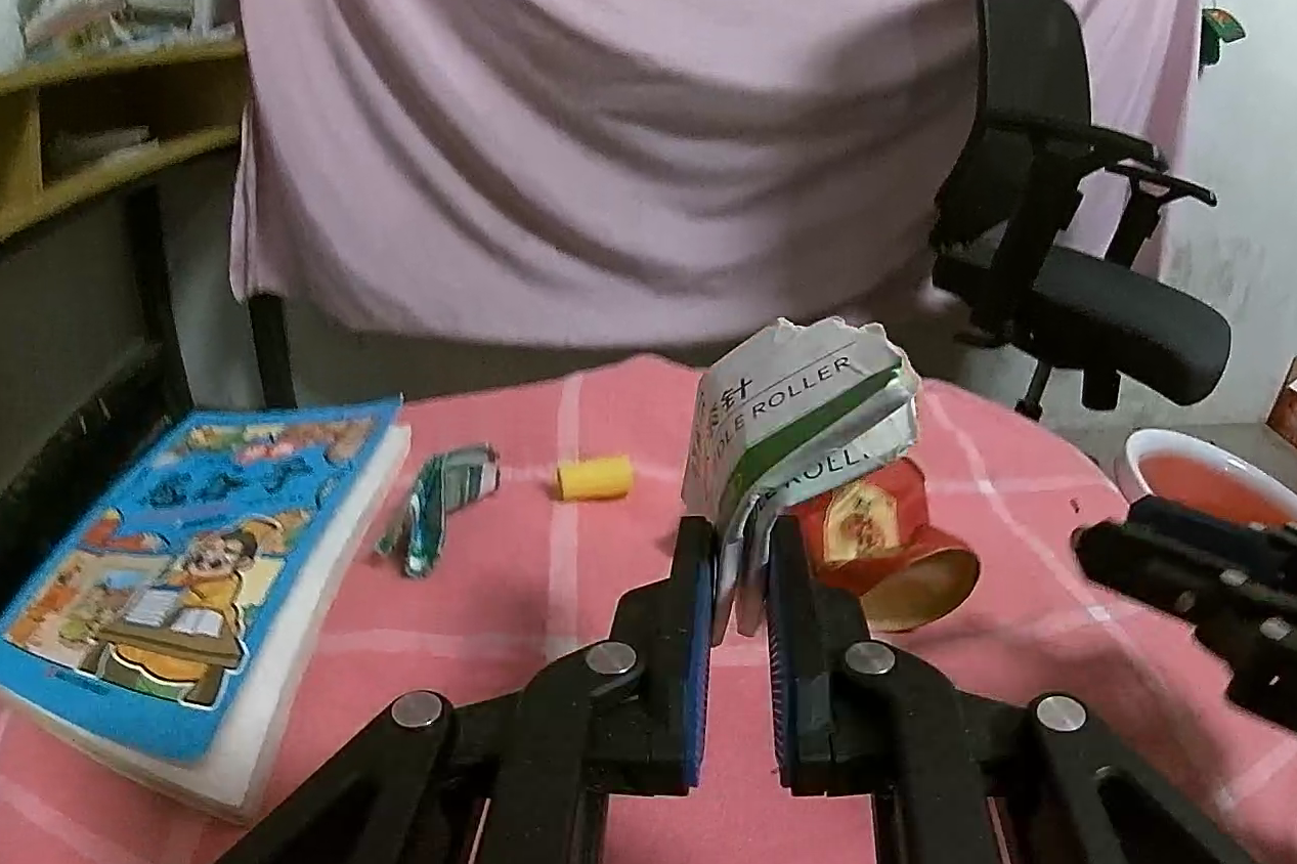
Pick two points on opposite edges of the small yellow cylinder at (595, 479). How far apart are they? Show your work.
True size ≈ 3.4 cm
Opposite edges: (550, 484), (634, 476)
Size in the image = √((634 - 550)² + (484 - 476)²) = 84 px
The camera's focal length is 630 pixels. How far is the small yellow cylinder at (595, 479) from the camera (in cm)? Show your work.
Distance = focal length × true size / size in the image = 630 × 3.4 / 84 = 25.5 cm
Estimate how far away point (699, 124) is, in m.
0.907
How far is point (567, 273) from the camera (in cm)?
96.1
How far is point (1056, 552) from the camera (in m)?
0.262
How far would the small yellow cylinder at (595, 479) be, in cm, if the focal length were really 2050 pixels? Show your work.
Distance = focal length × true size / size in the image = 2050 × 3.4 / 84 = 83.0 cm
